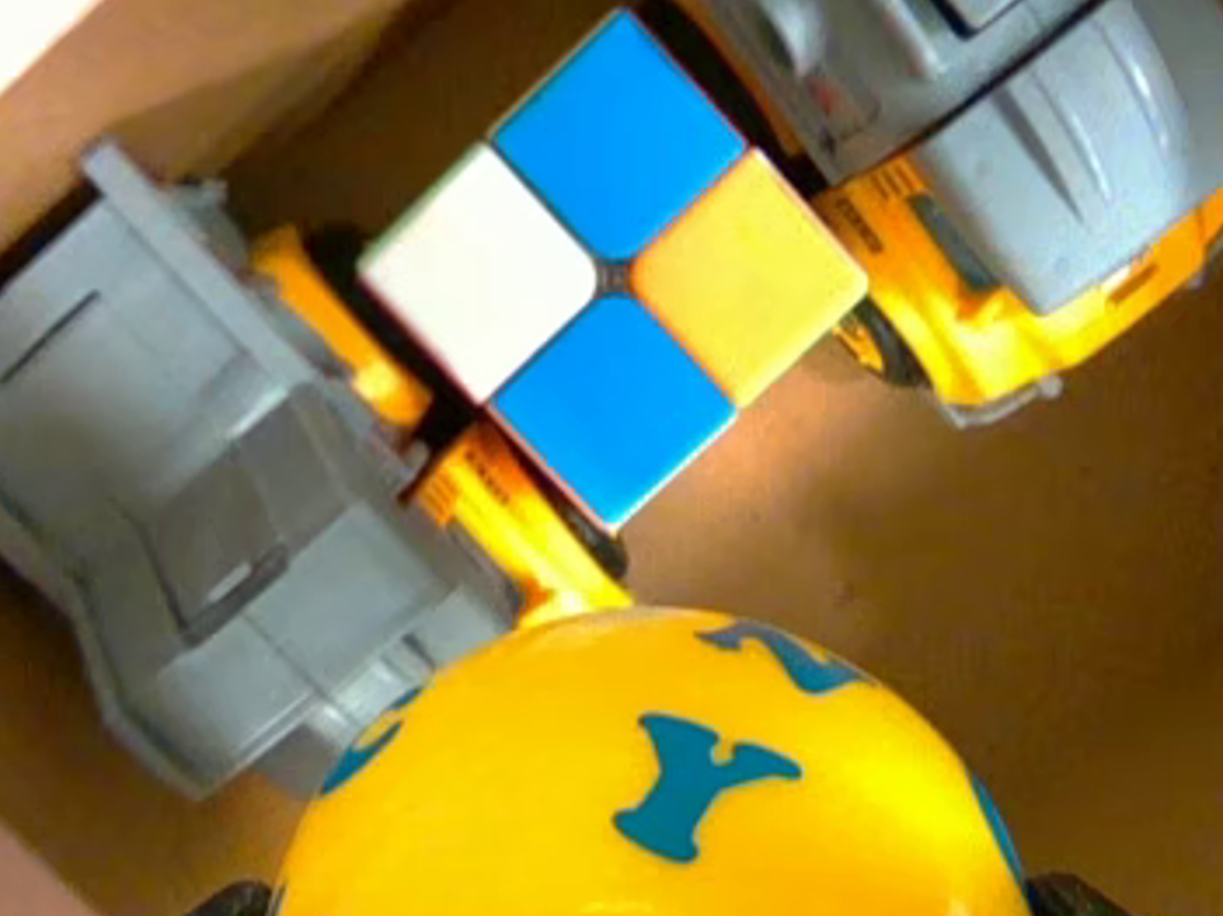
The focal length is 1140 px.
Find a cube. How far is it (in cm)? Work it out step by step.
Location: (608, 409)
Edge pixels: (551, 342), (672, 472)
Size in pixels = sqrt((672 - 551)^2 + (472 - 342)^2) = 178 px
True size ≈ 2.5 cm
Distance from the camera = focal length * true size / size in pixels = 1140 * 2.5 / 178 = 16.0 cm
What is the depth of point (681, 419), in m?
0.160
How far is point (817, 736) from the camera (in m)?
0.082
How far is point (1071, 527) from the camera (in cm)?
22.1
